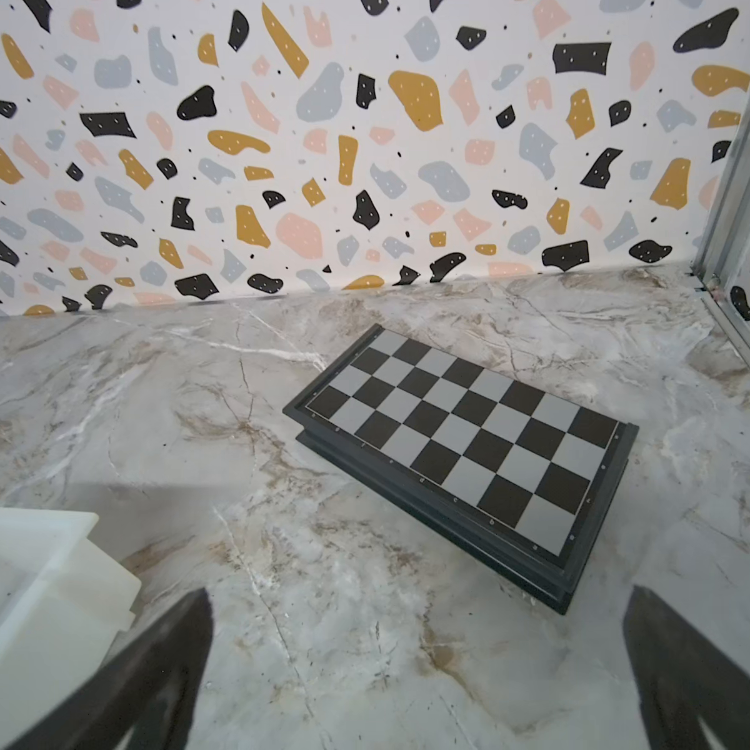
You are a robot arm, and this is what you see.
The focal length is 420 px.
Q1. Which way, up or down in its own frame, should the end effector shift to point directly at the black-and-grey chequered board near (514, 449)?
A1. down

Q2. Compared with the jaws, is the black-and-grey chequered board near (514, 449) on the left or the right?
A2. right

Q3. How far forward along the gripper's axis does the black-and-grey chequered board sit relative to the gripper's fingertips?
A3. 18.3 cm

